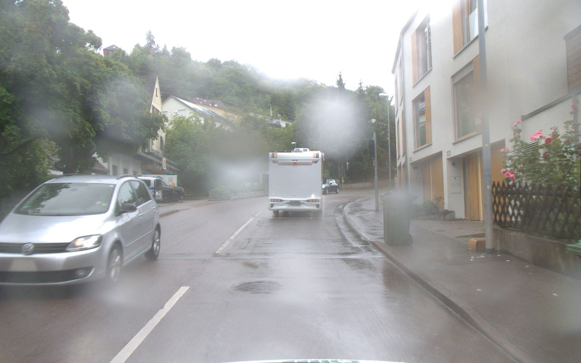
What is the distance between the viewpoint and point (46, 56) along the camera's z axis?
11784mm

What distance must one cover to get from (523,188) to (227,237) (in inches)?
309

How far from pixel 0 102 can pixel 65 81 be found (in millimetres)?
1813

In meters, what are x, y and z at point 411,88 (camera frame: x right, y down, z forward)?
(5.56, -4.08, 23.30)

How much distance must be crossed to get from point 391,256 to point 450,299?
3433 mm

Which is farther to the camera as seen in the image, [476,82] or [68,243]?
[476,82]

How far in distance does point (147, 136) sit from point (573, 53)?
564 inches

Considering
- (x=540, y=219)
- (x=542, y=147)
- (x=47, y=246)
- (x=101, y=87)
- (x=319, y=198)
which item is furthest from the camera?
(x=319, y=198)

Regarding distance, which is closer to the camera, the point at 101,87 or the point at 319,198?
the point at 101,87

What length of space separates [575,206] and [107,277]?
21.7 ft

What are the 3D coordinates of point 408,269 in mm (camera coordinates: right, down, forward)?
(1901, 1451, 8222)

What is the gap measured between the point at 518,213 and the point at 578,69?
611cm

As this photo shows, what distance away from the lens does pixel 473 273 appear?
7.38 metres

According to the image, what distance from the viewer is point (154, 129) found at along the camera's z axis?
19.1m

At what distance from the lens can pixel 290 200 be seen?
19.8m

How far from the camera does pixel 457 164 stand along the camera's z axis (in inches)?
727

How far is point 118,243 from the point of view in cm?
716

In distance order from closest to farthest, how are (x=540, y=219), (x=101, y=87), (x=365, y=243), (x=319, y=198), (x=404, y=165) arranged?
(x=540, y=219), (x=365, y=243), (x=101, y=87), (x=319, y=198), (x=404, y=165)

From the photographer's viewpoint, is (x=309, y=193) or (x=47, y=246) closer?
(x=47, y=246)

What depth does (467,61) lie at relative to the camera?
16.4 m

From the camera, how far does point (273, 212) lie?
2026 centimetres

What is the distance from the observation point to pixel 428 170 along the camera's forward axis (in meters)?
22.4

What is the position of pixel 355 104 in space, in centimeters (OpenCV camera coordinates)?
(810, -944, 6568)
